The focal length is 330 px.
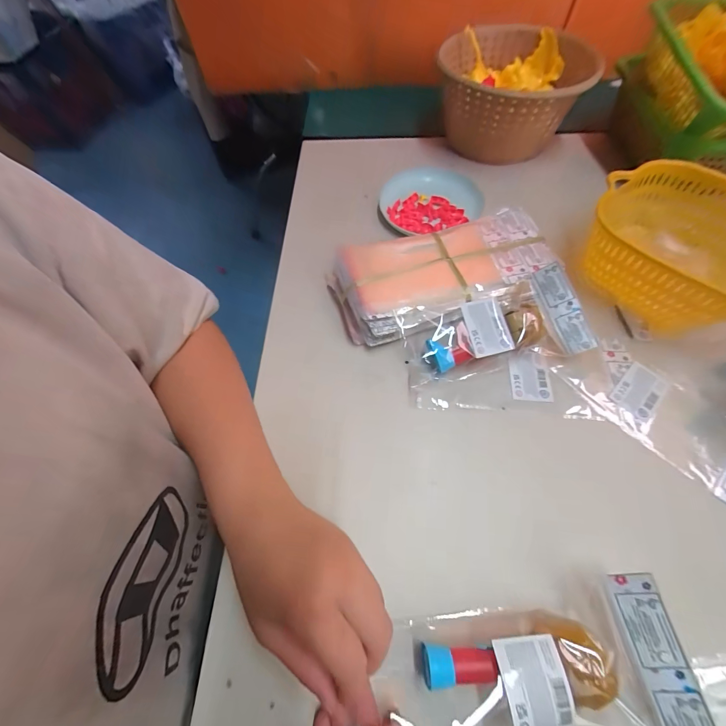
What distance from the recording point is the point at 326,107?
73.7cm

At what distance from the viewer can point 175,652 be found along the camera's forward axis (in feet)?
0.753

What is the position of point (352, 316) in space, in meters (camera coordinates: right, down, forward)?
(-0.012, -0.053, 0.369)

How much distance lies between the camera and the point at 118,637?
18.4 centimetres

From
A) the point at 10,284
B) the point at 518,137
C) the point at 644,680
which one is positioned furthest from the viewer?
the point at 518,137

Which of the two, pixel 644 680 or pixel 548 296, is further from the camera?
pixel 548 296

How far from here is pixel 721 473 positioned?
0.971 ft

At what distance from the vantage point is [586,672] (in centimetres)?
20.8

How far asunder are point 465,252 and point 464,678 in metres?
0.390

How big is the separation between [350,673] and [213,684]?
13.6cm

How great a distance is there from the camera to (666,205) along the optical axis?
41.8 cm

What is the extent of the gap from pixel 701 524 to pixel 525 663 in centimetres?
20.1

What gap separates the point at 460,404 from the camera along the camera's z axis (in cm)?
34.0

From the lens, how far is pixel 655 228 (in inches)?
17.05

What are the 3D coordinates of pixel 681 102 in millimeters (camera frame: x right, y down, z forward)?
(387, -317, 399)

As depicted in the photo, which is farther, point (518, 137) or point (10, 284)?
point (518, 137)

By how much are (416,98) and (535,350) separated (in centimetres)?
61.9

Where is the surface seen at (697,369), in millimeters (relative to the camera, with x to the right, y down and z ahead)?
(354, 7, 346)

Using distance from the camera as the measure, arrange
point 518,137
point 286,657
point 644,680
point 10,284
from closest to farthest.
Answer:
point 10,284, point 286,657, point 644,680, point 518,137

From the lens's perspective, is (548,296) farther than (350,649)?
Yes

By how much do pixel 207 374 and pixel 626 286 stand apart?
1.450 feet

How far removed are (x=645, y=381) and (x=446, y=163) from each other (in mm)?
443

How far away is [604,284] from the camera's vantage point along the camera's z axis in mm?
383
